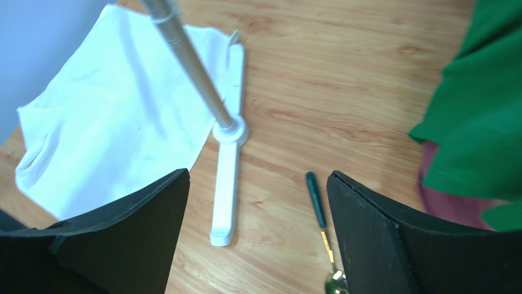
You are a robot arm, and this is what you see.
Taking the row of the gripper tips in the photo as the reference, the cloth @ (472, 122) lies above it.
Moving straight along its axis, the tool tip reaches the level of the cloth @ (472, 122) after 6.3 cm.
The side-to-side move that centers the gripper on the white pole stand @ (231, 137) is 4.4 cm to the left.
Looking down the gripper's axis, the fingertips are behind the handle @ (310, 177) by 13.7 cm.
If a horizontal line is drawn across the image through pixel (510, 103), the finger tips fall below it.
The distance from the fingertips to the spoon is 27.2 cm.
